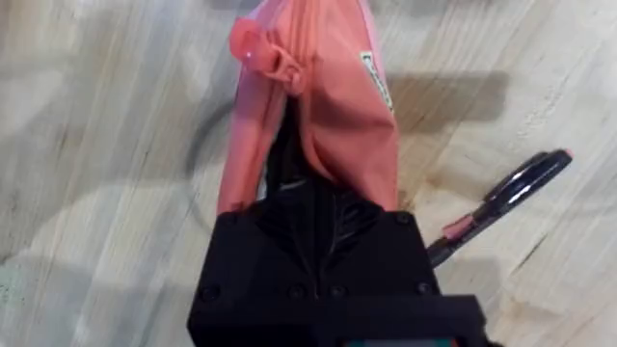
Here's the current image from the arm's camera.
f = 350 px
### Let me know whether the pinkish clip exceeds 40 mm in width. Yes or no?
no

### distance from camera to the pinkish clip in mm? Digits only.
170

